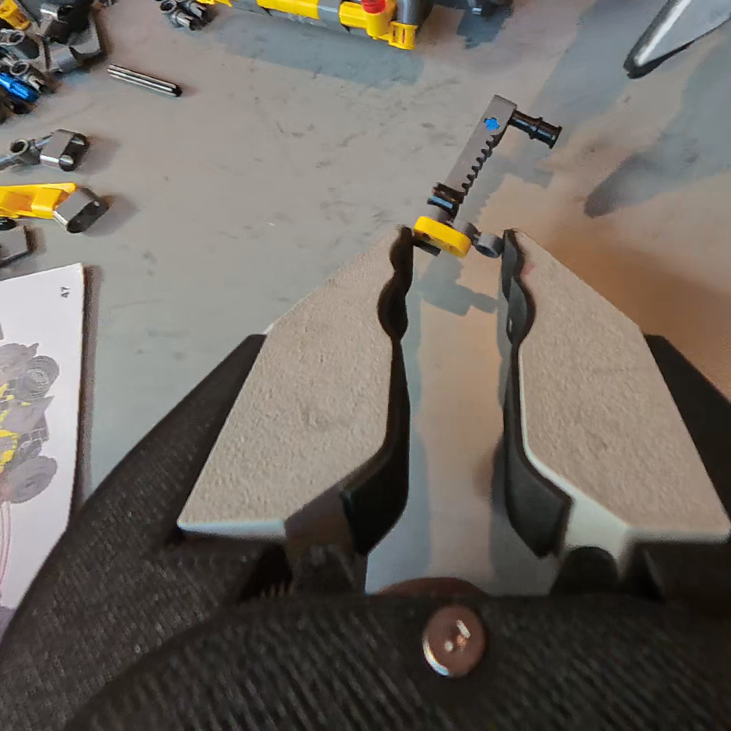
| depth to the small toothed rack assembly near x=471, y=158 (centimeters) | 13.7 |
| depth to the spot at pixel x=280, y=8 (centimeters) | 16.8 |
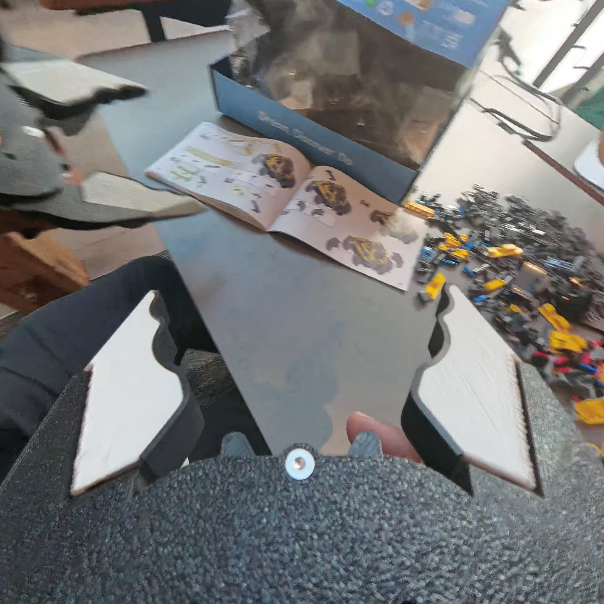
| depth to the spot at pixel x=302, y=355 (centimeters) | 25.7 |
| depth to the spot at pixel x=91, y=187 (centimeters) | 17.1 |
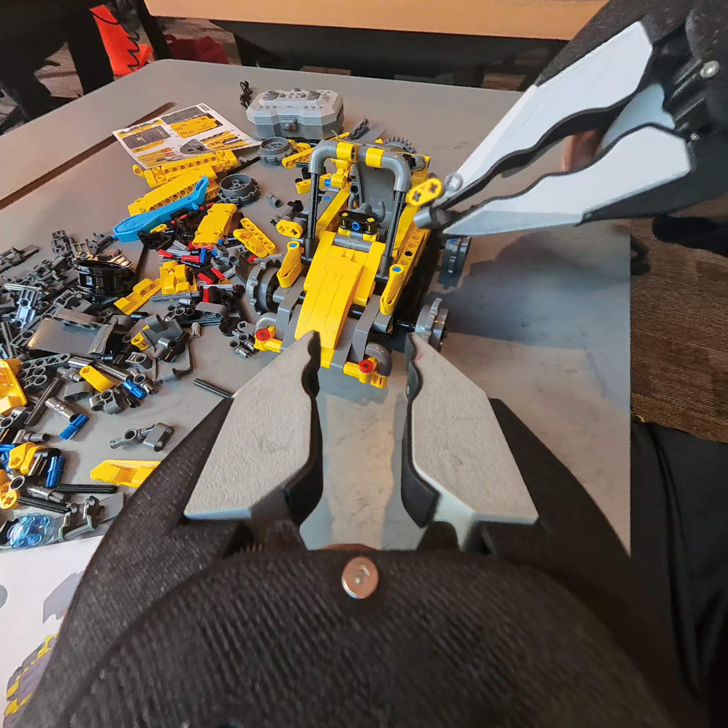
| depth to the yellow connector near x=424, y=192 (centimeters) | 14.0 |
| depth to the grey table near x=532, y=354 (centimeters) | 19.7 |
